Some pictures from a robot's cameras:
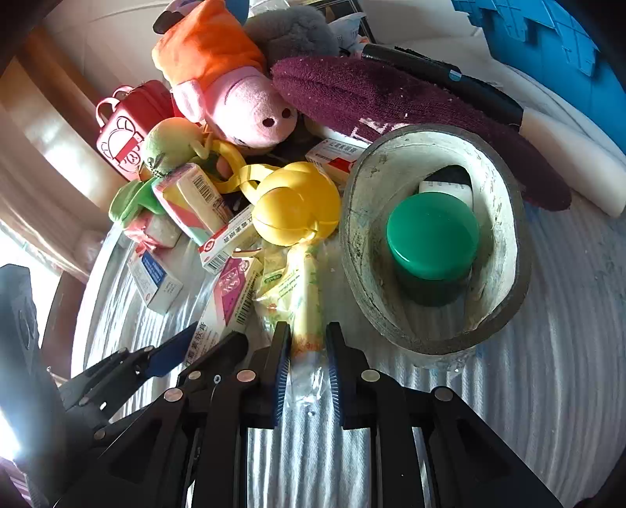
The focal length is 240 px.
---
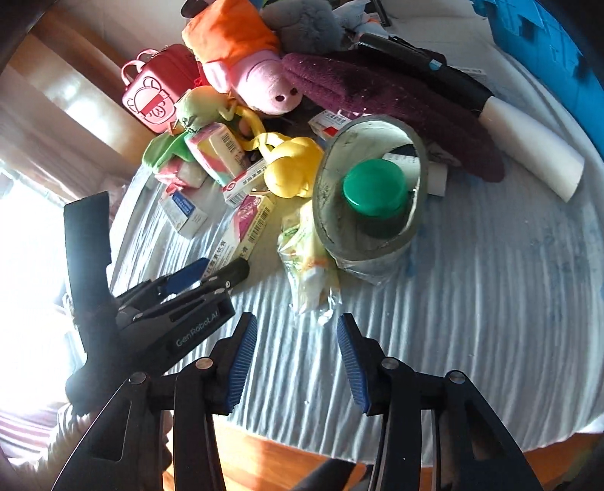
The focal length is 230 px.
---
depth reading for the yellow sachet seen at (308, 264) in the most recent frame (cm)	15.8
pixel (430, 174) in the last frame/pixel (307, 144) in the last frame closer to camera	pixel (430, 174) in the last frame
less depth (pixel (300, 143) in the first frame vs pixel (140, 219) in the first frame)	pixel (300, 143) in the first frame
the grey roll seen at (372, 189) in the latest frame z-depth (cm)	13.0
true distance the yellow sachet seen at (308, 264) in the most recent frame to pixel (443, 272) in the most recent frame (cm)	9.4
